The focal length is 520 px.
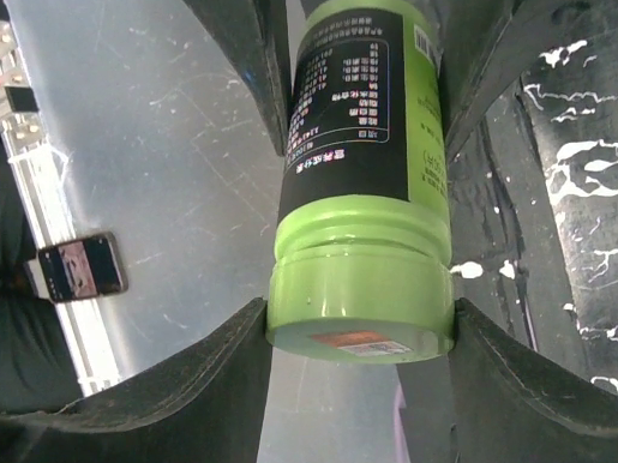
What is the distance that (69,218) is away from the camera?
2.176 feet

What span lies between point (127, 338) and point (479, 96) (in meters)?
0.593

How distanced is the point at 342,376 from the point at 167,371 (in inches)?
16.17

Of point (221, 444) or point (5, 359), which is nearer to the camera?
point (221, 444)

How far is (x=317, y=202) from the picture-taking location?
133 millimetres

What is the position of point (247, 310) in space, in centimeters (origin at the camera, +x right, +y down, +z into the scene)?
(-1.5, 1.9, 13.0)

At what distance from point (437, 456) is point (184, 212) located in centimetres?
34.1

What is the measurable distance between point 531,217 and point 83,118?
1.618 ft

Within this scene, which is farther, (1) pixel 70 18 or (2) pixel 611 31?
(1) pixel 70 18

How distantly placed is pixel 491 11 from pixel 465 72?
0.024m

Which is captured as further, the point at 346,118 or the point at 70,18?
the point at 70,18

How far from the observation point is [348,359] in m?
0.148

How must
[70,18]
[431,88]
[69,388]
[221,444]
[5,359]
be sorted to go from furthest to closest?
1. [5,359]
2. [69,388]
3. [70,18]
4. [431,88]
5. [221,444]

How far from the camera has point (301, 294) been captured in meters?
0.124

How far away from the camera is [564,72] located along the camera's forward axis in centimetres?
33.2

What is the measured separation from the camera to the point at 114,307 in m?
0.649

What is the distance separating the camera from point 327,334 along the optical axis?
12.8cm

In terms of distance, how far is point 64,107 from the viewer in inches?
24.64

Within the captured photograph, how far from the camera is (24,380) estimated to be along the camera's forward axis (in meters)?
0.781

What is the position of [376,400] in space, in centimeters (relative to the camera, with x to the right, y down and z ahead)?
(6.2, 15.4, 46.7)

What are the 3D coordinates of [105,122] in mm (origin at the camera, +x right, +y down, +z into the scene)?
(-219, -118, 593)

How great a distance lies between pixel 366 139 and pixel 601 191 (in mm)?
268

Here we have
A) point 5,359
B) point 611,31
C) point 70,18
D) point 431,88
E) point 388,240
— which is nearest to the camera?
point 388,240
